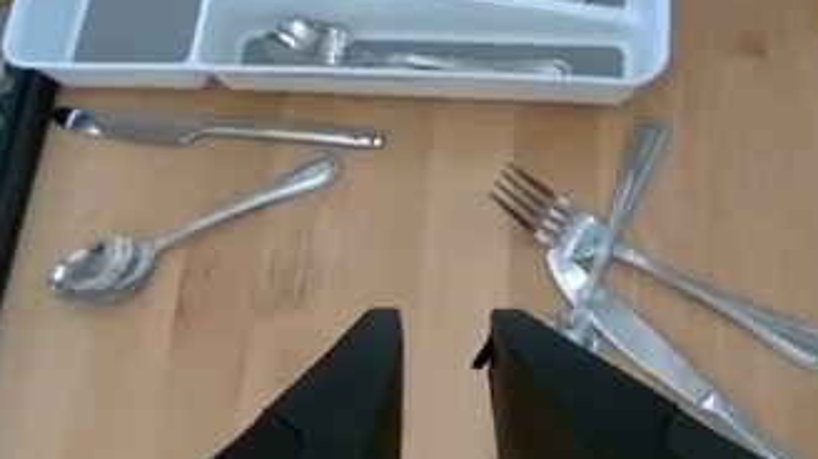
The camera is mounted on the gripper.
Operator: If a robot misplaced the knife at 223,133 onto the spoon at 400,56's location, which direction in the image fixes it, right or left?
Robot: Left
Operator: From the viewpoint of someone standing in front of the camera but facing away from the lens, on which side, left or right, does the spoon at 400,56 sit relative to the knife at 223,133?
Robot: Right
